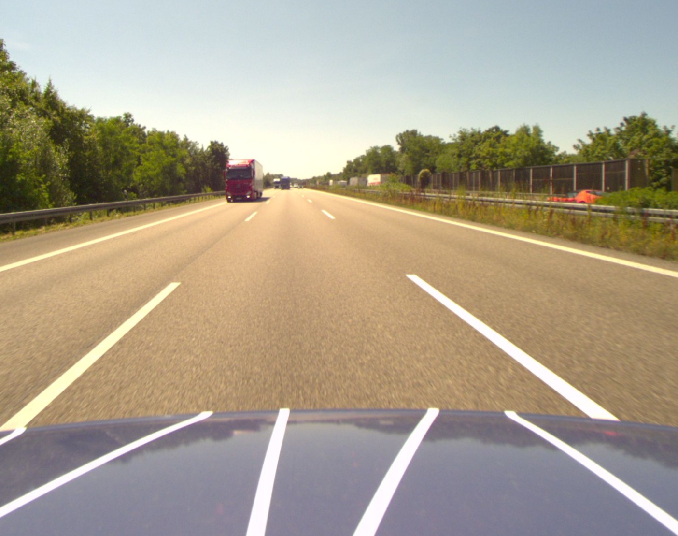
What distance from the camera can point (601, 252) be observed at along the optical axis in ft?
34.5

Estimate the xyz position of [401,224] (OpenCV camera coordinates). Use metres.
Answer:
(2.20, -1.74, 17.15)

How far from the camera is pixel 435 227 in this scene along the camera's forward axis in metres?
15.6

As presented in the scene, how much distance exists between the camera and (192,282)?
24.5 ft

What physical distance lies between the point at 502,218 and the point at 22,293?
14481 millimetres

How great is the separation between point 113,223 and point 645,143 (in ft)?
162

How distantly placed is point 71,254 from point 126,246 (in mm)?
1500

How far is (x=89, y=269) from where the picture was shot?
28.2 ft

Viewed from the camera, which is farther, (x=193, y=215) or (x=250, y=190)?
(x=250, y=190)

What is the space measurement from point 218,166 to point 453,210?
57035 millimetres

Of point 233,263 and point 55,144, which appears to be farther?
point 55,144

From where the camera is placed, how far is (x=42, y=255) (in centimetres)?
1027

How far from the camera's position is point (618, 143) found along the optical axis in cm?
4492

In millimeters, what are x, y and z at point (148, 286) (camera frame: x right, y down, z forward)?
(-3228, 315, 7184)

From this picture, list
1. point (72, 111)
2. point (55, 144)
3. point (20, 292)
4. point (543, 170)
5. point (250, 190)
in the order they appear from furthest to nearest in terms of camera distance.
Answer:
point (543, 170) → point (250, 190) → point (72, 111) → point (55, 144) → point (20, 292)

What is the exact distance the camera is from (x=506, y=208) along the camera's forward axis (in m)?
16.6

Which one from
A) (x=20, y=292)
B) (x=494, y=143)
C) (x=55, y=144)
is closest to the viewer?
(x=20, y=292)

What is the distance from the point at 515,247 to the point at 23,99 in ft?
90.0

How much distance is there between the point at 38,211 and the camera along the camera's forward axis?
16.2 meters

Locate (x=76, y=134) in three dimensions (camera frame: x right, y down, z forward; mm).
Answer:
(-16269, -8033, 24253)

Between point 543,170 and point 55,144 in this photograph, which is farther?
point 543,170

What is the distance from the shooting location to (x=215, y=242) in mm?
12349

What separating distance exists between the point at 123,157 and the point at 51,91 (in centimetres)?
750
